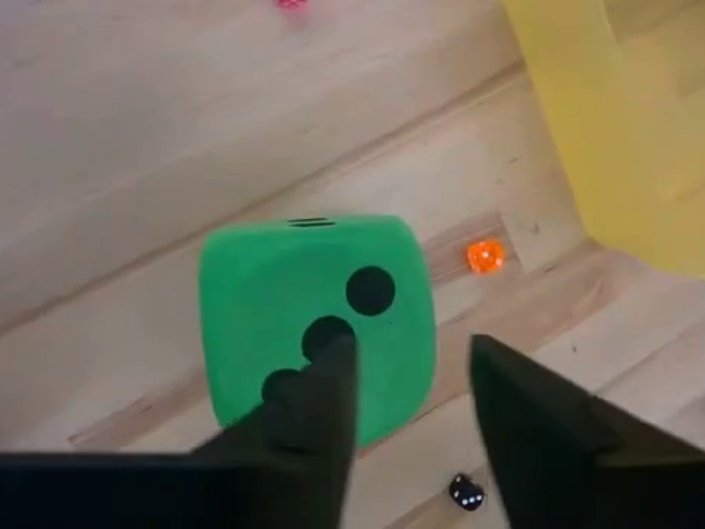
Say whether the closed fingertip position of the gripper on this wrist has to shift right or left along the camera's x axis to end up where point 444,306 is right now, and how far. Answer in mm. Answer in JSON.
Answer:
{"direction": "right", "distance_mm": 34}

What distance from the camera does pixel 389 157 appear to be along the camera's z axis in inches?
9.20

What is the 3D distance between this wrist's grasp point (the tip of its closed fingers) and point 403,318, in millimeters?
50

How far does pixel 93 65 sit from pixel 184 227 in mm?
75

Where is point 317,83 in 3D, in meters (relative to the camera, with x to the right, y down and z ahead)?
(-0.016, -0.084, 0.222)

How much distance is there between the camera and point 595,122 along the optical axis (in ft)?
0.699

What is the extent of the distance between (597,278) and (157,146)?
24.1 cm

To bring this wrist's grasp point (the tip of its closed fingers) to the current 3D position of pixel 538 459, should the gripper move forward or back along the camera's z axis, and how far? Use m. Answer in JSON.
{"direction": "back", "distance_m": 0.037}

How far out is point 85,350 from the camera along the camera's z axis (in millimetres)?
217

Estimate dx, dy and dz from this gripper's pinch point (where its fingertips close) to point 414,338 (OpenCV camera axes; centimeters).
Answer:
(0.6, 0.5, 5.2)

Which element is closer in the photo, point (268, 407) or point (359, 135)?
point (268, 407)

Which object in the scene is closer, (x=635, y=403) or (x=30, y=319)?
(x=30, y=319)

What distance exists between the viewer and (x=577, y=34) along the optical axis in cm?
19.9

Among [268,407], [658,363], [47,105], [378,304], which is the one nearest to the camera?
[268,407]

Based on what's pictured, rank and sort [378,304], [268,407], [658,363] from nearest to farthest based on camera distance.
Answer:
[268,407] → [378,304] → [658,363]

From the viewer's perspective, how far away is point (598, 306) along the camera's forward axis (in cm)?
27.0

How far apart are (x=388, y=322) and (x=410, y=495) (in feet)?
0.500

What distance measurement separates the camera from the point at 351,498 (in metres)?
0.254

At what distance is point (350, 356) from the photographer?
9.3 centimetres

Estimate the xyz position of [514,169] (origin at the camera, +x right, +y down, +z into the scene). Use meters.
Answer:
(0.086, -0.050, 0.248)

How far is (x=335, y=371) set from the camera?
0.085m

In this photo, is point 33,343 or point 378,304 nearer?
point 378,304

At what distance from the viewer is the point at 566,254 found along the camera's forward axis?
10.29 inches

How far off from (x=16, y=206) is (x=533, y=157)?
0.799ft

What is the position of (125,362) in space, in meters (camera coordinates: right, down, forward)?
(-0.104, 0.045, 0.221)

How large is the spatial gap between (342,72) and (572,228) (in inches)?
5.88

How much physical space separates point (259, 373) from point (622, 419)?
0.111 meters
